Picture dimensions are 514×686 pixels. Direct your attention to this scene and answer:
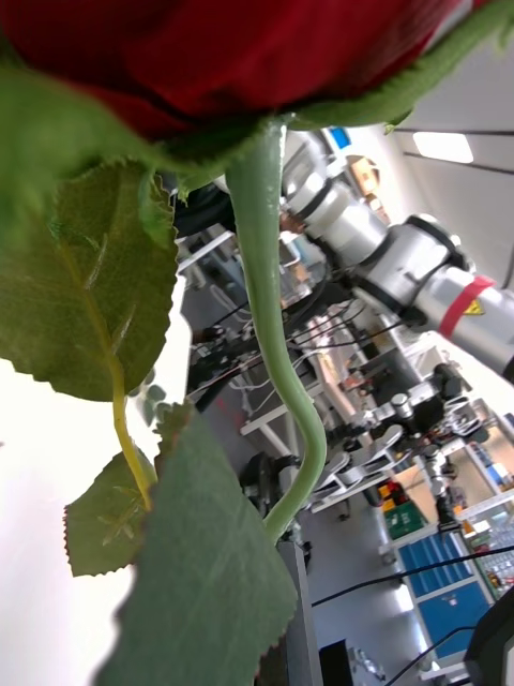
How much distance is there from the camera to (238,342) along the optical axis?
3.594ft

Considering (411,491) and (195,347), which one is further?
(411,491)

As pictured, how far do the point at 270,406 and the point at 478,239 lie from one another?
3093 mm

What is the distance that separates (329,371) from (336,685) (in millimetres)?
1812

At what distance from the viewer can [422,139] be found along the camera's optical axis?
4510 millimetres

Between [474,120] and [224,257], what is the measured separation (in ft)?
8.36

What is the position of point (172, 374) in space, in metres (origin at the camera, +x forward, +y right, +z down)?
(0.891, -0.173, 0.066)

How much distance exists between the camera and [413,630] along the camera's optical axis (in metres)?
3.75

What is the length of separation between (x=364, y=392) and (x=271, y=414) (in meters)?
0.99

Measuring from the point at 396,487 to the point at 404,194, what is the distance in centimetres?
346.5

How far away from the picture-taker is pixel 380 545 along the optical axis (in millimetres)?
4397

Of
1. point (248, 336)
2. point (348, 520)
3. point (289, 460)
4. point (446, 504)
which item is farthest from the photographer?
point (348, 520)

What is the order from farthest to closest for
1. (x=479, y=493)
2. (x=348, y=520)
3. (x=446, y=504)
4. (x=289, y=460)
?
(x=479, y=493), (x=348, y=520), (x=289, y=460), (x=446, y=504)

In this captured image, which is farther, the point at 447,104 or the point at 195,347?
the point at 447,104

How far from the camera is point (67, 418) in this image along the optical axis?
1.839 ft

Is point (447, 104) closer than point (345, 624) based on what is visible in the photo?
No

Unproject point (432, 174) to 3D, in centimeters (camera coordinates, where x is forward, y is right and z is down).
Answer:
(472.2, 200.8, -191.7)

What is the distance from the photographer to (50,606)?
0.41 m

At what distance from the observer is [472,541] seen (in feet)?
14.04

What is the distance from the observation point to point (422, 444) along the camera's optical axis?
2.31 m

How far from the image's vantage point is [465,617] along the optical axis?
3593 mm

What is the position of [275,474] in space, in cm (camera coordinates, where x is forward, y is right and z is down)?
(258.1, 12.9, 80.6)

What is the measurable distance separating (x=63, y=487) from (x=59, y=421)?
8.9 centimetres
